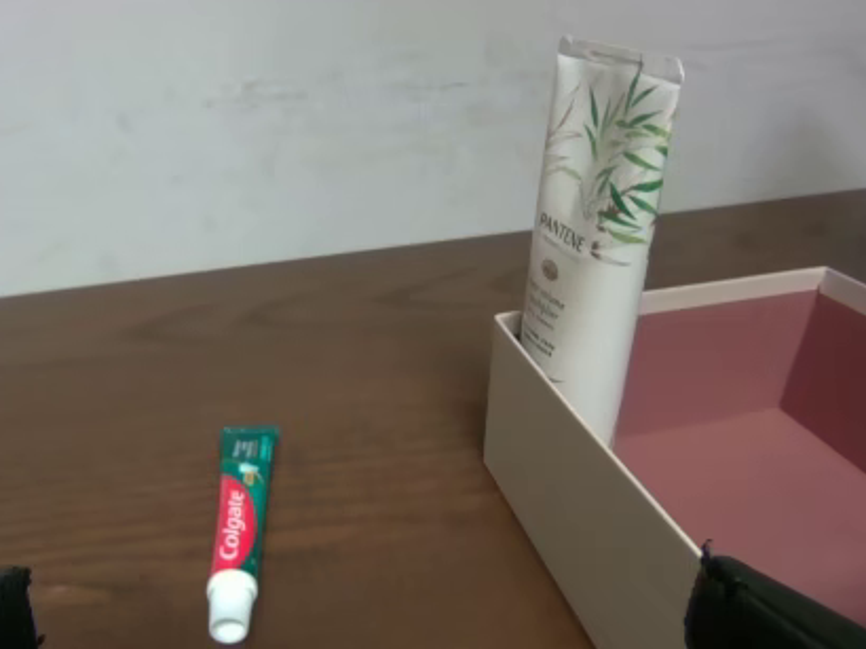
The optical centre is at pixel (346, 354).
**Question:** If the camera's axes are x forward, y left, z up, what are the coordinates of the toothpaste tube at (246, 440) relative to the camera, in m?
**Answer:** (0.388, 0.058, -0.048)

